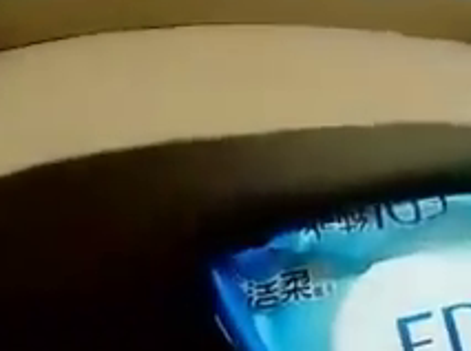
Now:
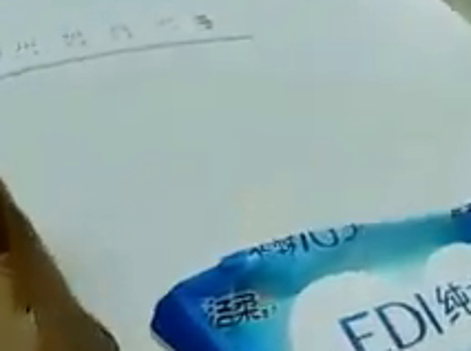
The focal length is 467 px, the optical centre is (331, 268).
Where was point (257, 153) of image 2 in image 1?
out of view
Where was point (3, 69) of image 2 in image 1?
out of view
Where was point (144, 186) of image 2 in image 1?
out of view
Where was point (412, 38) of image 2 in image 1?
out of view
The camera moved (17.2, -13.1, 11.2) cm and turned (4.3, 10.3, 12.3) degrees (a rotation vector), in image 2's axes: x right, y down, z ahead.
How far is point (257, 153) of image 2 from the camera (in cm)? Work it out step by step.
Same point in image 1: out of view, so can't triangulate
Estimated depth ≈ 30.8 cm
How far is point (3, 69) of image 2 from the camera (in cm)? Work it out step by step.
Same point in image 1: out of view, so can't triangulate
Estimated depth ≈ 26.7 cm
